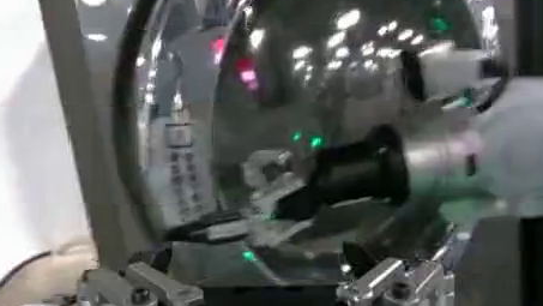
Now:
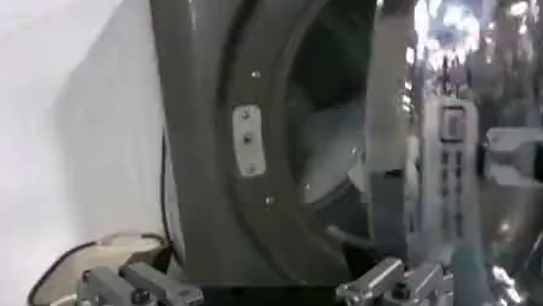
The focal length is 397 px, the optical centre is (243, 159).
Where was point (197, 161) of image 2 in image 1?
[101, 176]
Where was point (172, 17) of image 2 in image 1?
[63, 35]
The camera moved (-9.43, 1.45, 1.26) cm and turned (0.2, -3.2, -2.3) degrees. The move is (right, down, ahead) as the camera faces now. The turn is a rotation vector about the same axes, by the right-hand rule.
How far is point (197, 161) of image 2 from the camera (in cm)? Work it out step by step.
Match in image 1: (101, 176)
Lens distortion: small
Without the rotation = (101, 176) rotated by (-0.2, 3.2, 2.3) degrees = (125, 172)
Parallax in x = 125 − 197 = -72 px
Pixels from centre = 125 − 243 = -118 px
Depth = (focal length × move right − pixels from centre × move ahead) ÷ parallax = (397 × (-9.43) − (-118) × 1.26) ÷ (-72) = (-3743.71 − (-148.68)) ÷ (-72) = -3595.03 ÷ (-72) = 49.9 cm
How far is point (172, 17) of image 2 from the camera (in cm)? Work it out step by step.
Match in image 1: (63, 35)
Lens distortion: small
Without the rotation = (63, 35) rotated by (-0.2, 3.2, 2.3) degrees = (94, 33)
Parallax in x = 94 − 172 = -78 px
Pixels from centre = 94 − 243 = -149 px
Depth = (focal length × move right − pixels from centre × move ahead) ÷ parallax = (397 × (-9.43) − (-149) × 1.26) ÷ (-78) = (-3743.71 − (-187.74)) ÷ (-78) = -3555.97 ÷ (-78) = 45.6 cm
